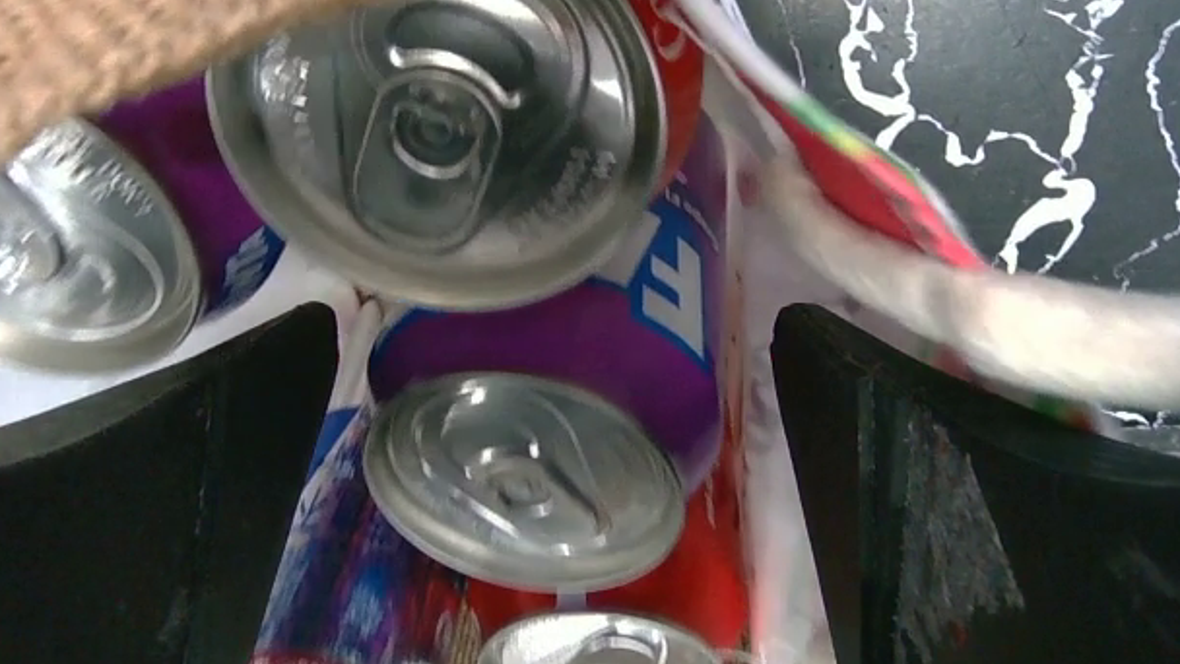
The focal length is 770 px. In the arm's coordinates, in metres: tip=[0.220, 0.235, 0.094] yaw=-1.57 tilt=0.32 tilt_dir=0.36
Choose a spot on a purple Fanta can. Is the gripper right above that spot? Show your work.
Purple Fanta can: pixel (631, 336)
Spot straight below the gripper: (555, 318)
Offset right in the picture ≈ 0.015 m
Offset up in the picture ≈ 0.017 m (as if seen from straight overhead; perspective puts the point's pixel below the landing spot)
Picture right, in the arm's axes = (cos(yaw), sin(yaw)) = (cos(-1.57), sin(-1.57)) = (0.001, -1.000)
Picture up, in the arm's axes = (-sin(yaw), cos(yaw)) = (1.000, 0.001)
Move = offset right × picture right + offset up × picture up = 0.015 × (0.001, -1.000) + 0.017 × (1.000, 0.001) = (0.017, -0.015) m
Target = tip + move = (0.220, 0.235) + (0.017, -0.015) = (0.237, 0.220) m
Distance to move = √(0.017² + (-0.015)²) = 0.023 m
Lined up (within 0.02 m)? 0.023 ≥ 0.02, so no
